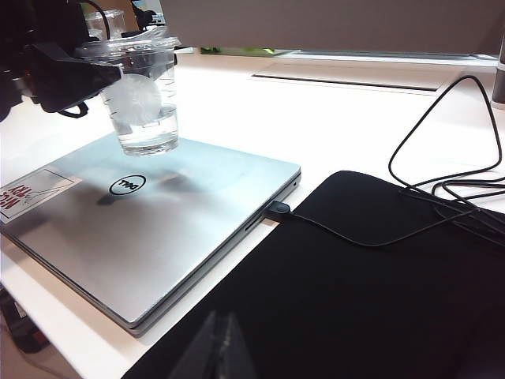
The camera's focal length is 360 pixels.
Forward distance along the gripper's pointing direction, fingertips to the cup at x=143, y=99? 0.275 metres in the pointing direction.
Distance of the closed silver lid at x=166, y=229 from the gripper fingertips? The gap is 0.241 metres.
Relative to my fingertips, how far to the side is the cup at x=143, y=99? Roughly 0.106 metres to the left for the cup at x=143, y=99.
